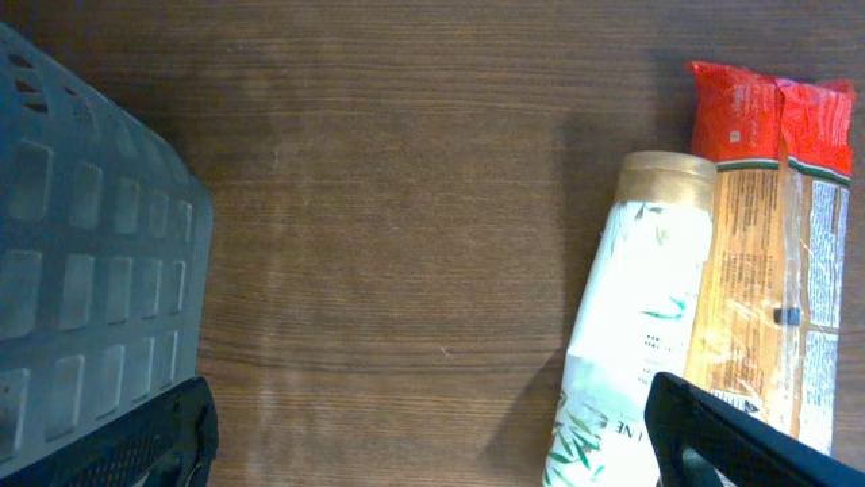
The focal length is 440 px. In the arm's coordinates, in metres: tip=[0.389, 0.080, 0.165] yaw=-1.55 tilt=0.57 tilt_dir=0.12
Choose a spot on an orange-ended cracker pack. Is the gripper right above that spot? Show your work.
Orange-ended cracker pack: pixel (773, 121)
Spot straight below the gripper: (450, 331)
Error right in the image ≈ 0.172 m
Error up in the image ≈ 0.114 m
Image right, in the arm's axes = (cos(yaw), sin(yaw)) = (cos(-1.55), sin(-1.55)) = (0.021, -1.000)
Image up, in the arm's axes = (-sin(yaw), cos(yaw)) = (1.000, 0.021)
Move = error right * image right + error up * image up = 0.172 * (0.021, -1.000) + 0.114 * (1.000, 0.021) = (0.118, -0.170) m
Target = tip + move = (0.389, 0.080) + (0.118, -0.170) = (0.507, -0.090) m
Distance to move = sqrt(0.118^2 + (-0.170)^2) = 0.207 m
Lined up (within 0.02 m)? 0.207 >= 0.02, so no
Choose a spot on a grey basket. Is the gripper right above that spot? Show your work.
Grey basket: pixel (106, 211)
Spot straight below the gripper: (450, 331)
Error right in the image ≈ -0.131 m
Error up in the image ≈ 0.054 m
Image right, in the arm's axes = (cos(yaw), sin(yaw)) = (cos(-1.55), sin(-1.55)) = (0.021, -1.000)
Image up, in the arm's axes = (-sin(yaw), cos(yaw)) = (1.000, 0.021)
Move = error right * image right + error up * image up = -0.131 * (0.021, -1.000) + 0.054 * (1.000, 0.021) = (0.051, 0.132) m
Target = tip + move = (0.389, 0.080) + (0.051, 0.132) = (0.440, 0.212) m
Distance to move = sqrt(0.051^2 + 0.132^2) = 0.142 m
Lined up (within 0.02 m)? 0.142 >= 0.02, so no
